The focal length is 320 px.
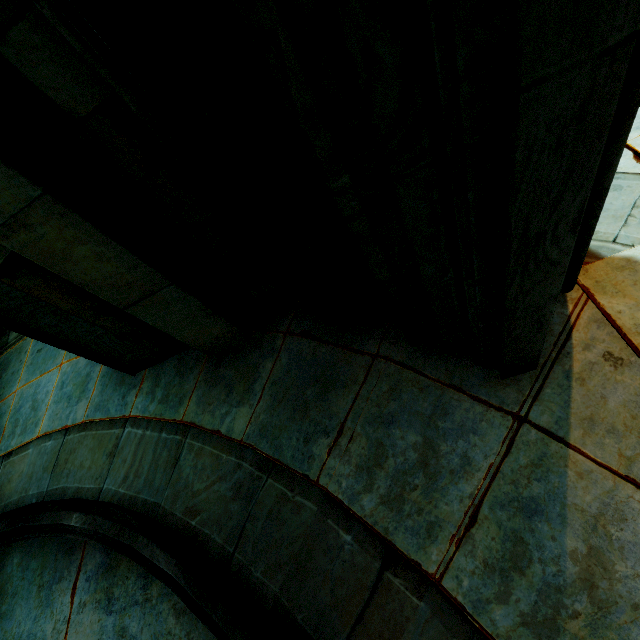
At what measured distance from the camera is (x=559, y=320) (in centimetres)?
189

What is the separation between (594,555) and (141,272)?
279cm

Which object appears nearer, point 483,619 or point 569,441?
point 483,619

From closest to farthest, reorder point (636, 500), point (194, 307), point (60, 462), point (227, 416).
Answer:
point (636, 500), point (194, 307), point (227, 416), point (60, 462)

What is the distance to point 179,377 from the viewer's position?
307 cm

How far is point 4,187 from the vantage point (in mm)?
1519

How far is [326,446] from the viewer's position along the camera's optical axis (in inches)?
84.3

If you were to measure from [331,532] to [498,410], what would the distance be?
3.94 ft

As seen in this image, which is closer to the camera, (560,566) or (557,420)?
(560,566)

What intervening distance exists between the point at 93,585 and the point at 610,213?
4.57 metres

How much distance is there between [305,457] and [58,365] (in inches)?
153

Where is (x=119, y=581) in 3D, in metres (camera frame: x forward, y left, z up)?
(2.40, 1.51, -1.96)

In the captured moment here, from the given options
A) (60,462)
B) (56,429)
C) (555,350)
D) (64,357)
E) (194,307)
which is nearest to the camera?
(555,350)

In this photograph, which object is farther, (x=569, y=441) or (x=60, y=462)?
(x=60, y=462)

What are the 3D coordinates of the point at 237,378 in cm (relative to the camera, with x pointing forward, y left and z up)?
(276, 71, -50)

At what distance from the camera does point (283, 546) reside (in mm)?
1964

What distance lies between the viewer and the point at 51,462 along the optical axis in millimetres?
3303

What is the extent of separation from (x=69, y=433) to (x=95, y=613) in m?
1.73

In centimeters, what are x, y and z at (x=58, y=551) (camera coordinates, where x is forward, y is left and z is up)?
(279, 228, -202)

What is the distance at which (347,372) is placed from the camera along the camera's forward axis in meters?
2.33

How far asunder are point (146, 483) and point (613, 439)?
3154 mm

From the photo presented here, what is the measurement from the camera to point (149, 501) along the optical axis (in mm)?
2547

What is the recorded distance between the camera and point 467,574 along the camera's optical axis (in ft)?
5.08
